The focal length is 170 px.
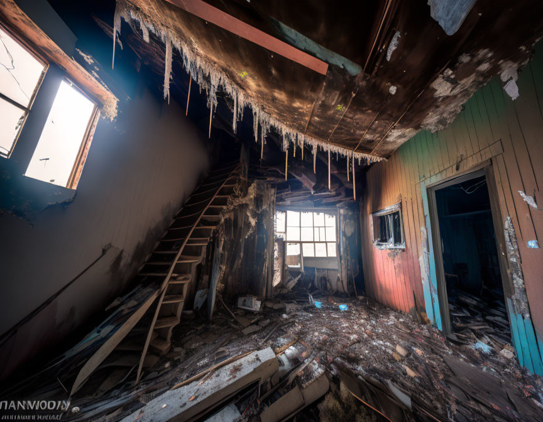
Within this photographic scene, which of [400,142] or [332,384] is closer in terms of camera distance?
[332,384]

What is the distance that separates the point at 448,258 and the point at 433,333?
4219 millimetres

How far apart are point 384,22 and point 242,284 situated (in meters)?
4.89

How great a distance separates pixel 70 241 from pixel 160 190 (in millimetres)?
1569

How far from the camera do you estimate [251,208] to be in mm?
4715

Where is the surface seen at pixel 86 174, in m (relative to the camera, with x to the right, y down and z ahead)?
(-2.32, -0.46, 2.11)

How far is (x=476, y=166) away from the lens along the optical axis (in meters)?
2.33

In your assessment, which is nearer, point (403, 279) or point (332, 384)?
point (332, 384)

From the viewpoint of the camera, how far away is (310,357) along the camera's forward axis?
91.0 inches

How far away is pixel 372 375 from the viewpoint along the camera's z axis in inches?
78.9

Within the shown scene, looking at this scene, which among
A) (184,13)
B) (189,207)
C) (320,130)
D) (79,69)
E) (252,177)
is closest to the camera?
(184,13)

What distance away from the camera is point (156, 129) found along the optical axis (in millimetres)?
3184

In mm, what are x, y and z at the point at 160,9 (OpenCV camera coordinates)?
(-1090, -1985, 1649)

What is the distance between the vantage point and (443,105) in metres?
2.51

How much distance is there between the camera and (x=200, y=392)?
1.52 m

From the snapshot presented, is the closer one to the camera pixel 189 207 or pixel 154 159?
pixel 154 159

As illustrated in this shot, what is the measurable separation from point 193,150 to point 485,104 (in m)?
5.27

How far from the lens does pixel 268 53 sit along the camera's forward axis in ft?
6.18

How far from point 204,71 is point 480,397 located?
481 centimetres

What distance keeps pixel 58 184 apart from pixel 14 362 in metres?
1.74

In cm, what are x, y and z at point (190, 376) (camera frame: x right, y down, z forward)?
(-93, 189, 192)

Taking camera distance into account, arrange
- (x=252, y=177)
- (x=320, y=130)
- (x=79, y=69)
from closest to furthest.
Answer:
(x=79, y=69) → (x=320, y=130) → (x=252, y=177)

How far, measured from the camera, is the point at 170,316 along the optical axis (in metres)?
2.56
